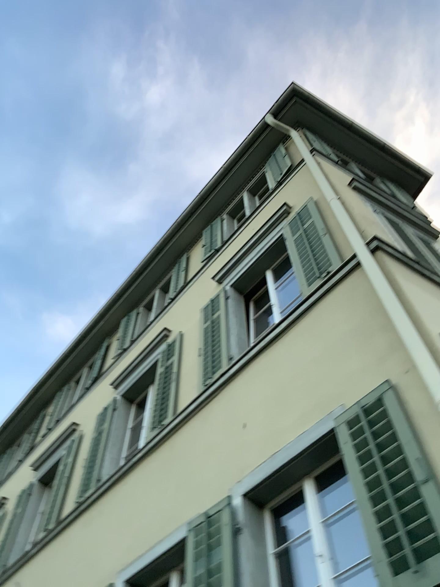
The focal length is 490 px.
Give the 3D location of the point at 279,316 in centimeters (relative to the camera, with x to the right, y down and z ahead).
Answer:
(59, 27, 473)

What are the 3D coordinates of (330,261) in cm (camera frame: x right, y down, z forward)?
(104, -25, 461)

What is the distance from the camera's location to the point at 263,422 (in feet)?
13.0

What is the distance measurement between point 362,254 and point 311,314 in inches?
27.0

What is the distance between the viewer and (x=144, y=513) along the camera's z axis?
14.5 ft

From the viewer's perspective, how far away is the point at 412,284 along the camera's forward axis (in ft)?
11.9

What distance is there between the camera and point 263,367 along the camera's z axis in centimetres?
448

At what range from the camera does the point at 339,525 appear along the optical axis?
154 inches

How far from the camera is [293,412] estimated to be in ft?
12.3

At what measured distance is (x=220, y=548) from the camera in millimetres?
3359

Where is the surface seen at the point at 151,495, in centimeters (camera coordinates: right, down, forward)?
(-63, 191, 452)

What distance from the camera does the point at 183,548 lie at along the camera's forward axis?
402 cm

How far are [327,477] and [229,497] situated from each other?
2.52 ft

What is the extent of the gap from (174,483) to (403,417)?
2445 millimetres

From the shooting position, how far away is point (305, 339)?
4203 millimetres

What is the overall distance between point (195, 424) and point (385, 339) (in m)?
2.31

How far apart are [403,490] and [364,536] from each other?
334mm
